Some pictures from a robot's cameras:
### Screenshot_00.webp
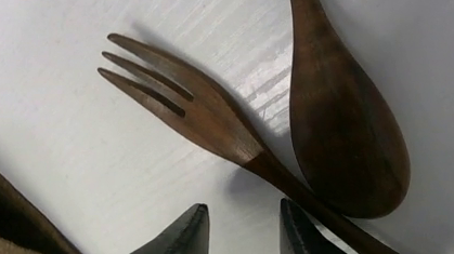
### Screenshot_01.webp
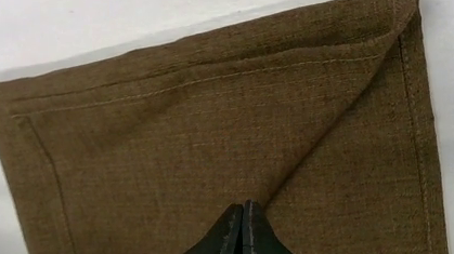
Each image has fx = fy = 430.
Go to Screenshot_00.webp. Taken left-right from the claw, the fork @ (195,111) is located 16 mm to the left.
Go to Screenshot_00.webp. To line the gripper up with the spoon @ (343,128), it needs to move 29 mm to the right.
